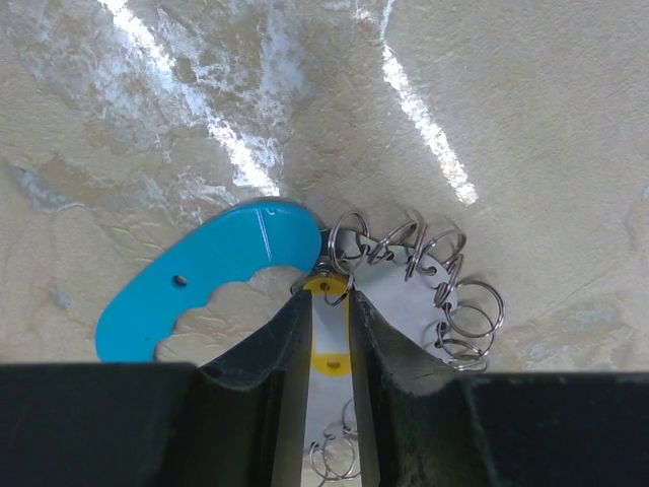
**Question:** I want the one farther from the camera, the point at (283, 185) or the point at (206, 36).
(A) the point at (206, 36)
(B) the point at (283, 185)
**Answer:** B

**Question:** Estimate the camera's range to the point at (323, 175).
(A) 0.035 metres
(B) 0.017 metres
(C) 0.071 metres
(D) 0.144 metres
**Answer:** D

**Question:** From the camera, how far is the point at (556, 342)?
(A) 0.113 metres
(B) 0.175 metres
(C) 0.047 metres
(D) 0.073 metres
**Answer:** B

